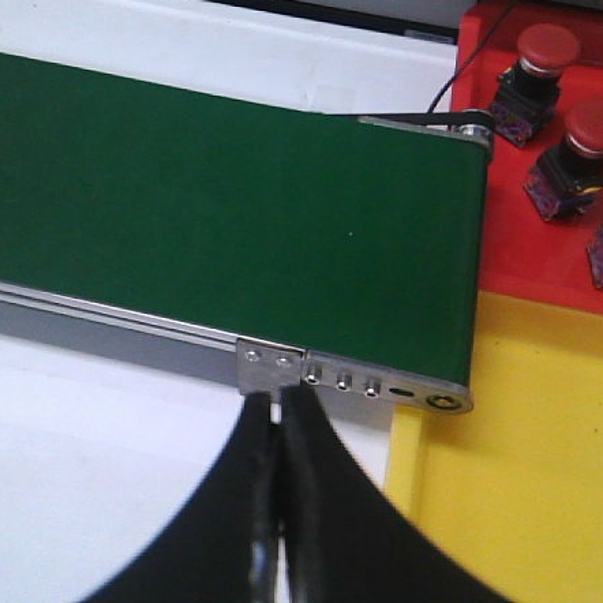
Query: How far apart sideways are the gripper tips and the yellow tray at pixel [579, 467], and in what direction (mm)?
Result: right: 157 mm
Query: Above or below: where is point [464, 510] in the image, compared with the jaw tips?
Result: below
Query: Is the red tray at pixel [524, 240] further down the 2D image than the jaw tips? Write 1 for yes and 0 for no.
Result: 0
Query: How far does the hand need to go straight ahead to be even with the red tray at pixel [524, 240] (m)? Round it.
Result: 0.31 m
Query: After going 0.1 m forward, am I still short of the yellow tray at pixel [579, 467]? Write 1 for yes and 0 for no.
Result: 1
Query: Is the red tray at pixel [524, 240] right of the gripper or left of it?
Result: right
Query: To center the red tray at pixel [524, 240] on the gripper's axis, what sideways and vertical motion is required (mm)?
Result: right: 156 mm, down: 69 mm
